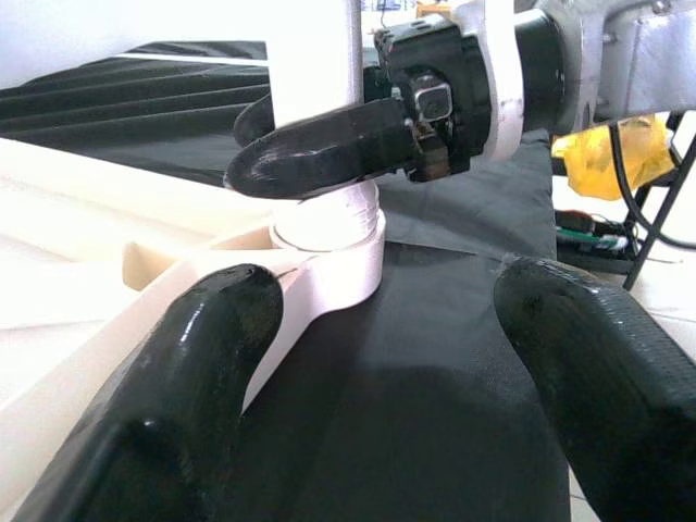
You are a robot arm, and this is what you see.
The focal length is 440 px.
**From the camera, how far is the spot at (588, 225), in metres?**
about 0.952 m

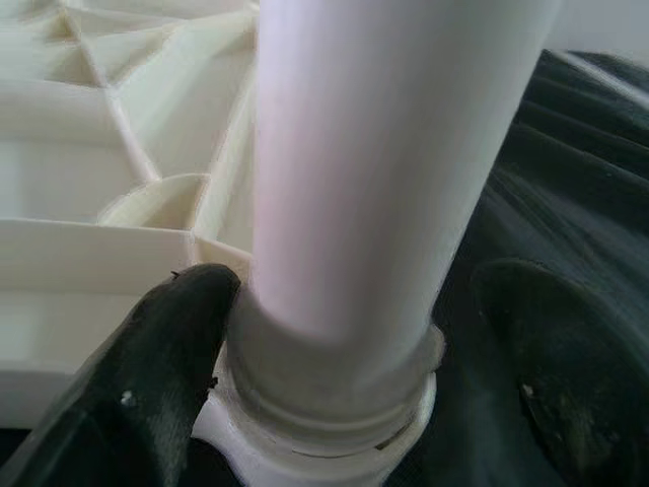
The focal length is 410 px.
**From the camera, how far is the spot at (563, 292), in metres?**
about 0.075 m

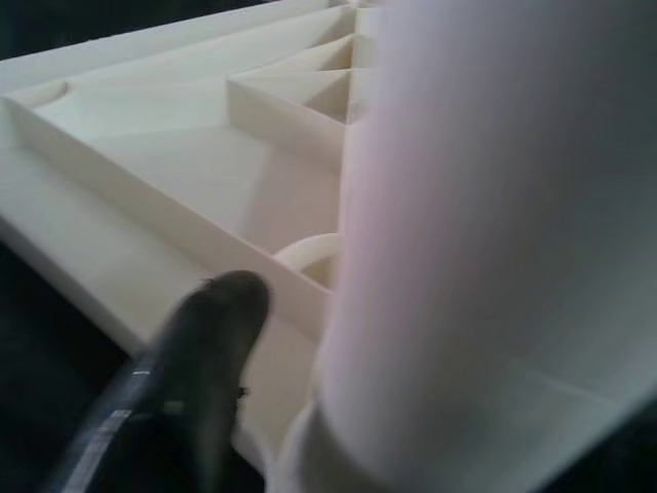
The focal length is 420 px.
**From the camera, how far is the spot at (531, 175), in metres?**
about 0.076 m

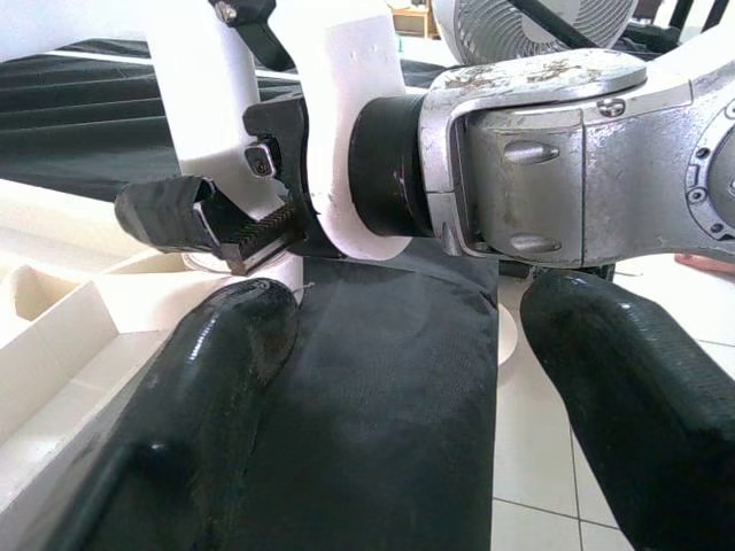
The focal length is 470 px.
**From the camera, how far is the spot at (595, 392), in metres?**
about 0.073 m

